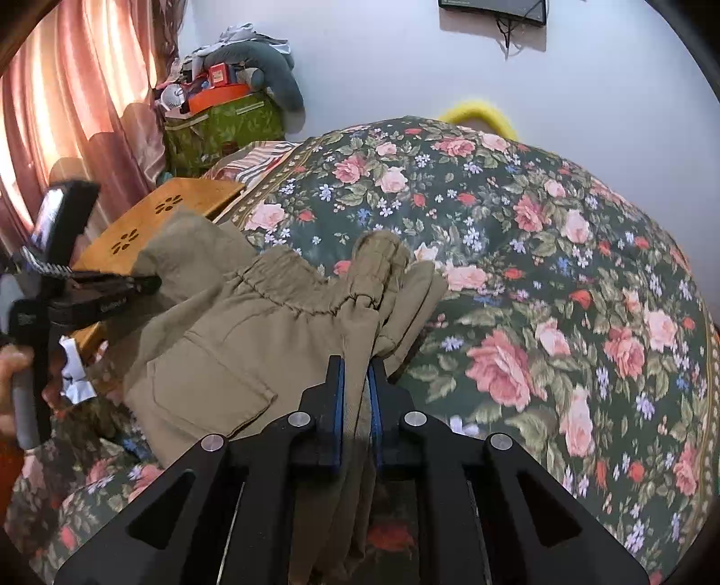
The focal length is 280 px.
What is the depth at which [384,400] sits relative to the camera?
8.7 cm

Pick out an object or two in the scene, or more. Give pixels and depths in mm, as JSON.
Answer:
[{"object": "floral bedspread", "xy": [540, 252], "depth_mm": 273}, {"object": "khaki pants", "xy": [270, 333], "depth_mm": 169}]

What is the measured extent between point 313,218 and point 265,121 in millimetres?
1213

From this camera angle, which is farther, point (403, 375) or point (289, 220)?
point (289, 220)

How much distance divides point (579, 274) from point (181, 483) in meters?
0.361

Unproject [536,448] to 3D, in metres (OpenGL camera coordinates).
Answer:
(0.094, -0.076, -0.103)

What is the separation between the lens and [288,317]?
0.181 meters

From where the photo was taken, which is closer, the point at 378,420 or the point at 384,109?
the point at 378,420

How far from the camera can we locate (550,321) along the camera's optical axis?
0.177 m

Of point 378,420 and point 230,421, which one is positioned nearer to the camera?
point 378,420

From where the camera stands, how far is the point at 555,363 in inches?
5.84

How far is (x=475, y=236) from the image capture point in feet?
1.014

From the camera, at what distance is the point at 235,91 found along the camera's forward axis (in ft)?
3.098

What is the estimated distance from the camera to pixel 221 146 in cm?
103.4

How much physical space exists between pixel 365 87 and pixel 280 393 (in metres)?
1.324

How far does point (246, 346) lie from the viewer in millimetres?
162

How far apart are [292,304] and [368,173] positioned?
26.3 centimetres

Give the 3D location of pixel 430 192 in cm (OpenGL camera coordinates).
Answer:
(10.4, 14.1, -34.4)
